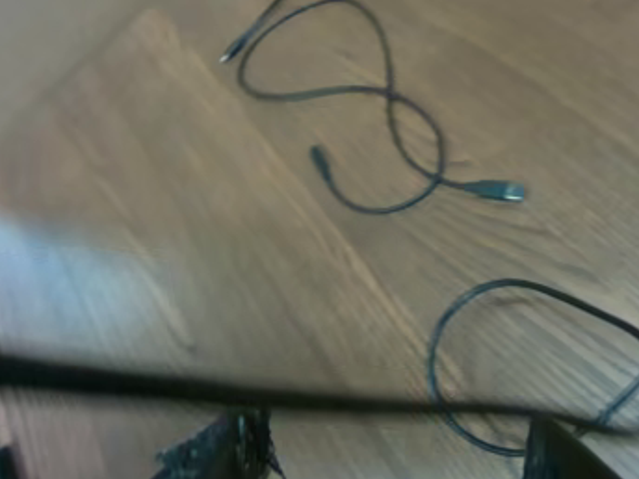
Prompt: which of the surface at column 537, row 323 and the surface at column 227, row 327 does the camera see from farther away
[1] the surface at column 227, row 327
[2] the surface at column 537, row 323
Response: [1]

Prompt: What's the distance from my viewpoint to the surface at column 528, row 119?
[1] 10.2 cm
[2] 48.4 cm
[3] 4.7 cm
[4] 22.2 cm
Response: [2]

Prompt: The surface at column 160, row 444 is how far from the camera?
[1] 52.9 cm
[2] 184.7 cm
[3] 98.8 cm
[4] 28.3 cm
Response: [1]

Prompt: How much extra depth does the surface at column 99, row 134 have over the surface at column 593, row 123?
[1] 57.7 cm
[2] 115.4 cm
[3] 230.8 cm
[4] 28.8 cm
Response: [4]

